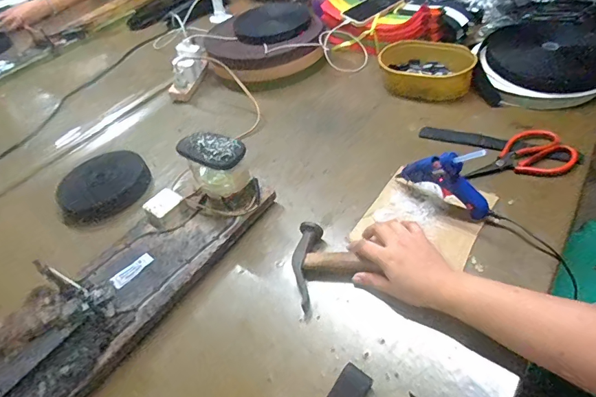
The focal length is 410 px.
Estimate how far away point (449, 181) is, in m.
0.55
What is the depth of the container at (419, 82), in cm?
82.5
